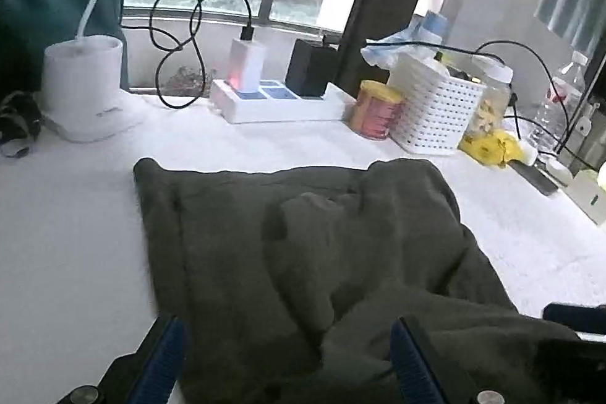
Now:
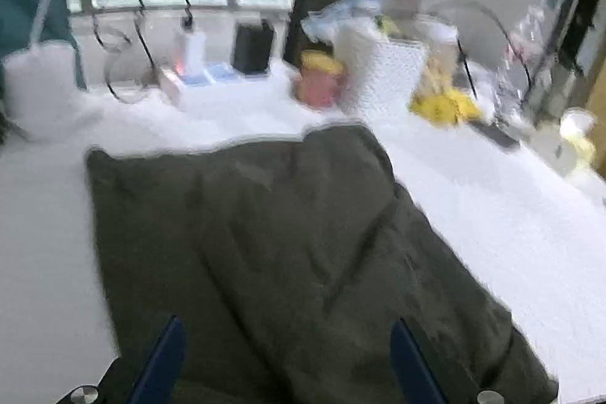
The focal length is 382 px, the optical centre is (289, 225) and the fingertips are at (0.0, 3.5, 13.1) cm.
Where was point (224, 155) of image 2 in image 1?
[290, 179]
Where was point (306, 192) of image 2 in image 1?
[376, 227]
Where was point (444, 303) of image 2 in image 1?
[502, 340]
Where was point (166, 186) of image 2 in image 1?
[230, 208]
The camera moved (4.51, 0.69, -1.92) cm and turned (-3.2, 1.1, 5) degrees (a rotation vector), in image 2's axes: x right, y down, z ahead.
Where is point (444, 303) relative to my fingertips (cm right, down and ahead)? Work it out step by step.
In image 1: (502, 340)
Lens distortion: too large to triangulate
Depth: about 25.2 cm
Right of the camera: about 11.0 cm
Down from the camera: about 5.6 cm
Offset = (right, down, depth) - fingertips = (11.0, 5.6, 25.2) - (0.0, 3.5, 13.1) = (11.0, 2.1, 12.1) cm
If I closed now, would that point be between the fingertips? no
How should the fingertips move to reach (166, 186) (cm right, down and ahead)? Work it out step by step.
In image 1: (230, 208)
Lens distortion: too large to triangulate
Depth: about 28.1 cm
Right of the camera: about -9.4 cm
Down from the camera: about -3.0 cm
Offset = (right, down, depth) - fingertips = (-9.4, -3.0, 28.1) - (0.0, 3.5, 13.1) = (-9.4, -6.5, 15.0) cm
If I closed now, would that point be between the fingertips? no
